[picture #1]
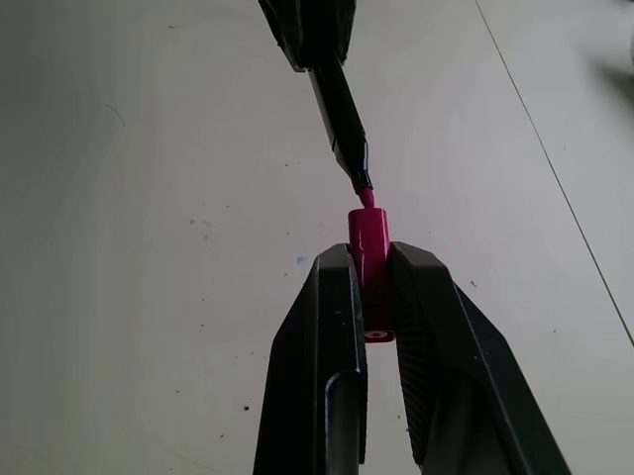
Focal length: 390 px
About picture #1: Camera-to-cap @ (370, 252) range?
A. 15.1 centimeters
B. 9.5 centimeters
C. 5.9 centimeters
B.
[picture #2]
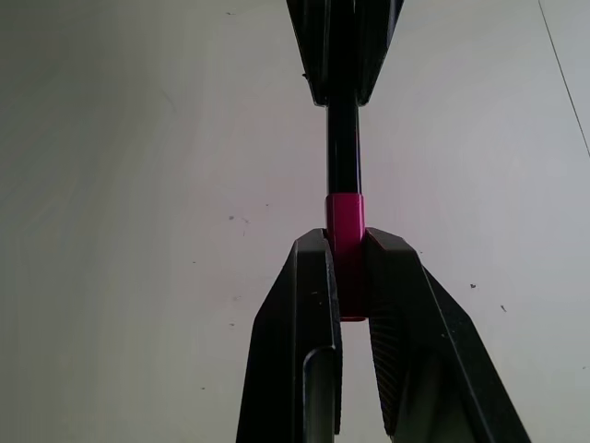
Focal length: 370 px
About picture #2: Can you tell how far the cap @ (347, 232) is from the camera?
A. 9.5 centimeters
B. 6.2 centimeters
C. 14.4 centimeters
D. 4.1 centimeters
A.
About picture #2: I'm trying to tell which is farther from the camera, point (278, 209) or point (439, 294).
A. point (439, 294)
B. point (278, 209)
B.
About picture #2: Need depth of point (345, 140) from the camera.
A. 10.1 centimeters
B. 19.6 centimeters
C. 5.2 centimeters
A.
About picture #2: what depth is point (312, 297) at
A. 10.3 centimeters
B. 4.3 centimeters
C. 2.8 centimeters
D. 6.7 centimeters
D.
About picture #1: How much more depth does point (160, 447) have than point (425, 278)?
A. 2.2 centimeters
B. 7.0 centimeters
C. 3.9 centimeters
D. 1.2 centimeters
B.
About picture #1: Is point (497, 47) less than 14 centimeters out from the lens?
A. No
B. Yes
A.
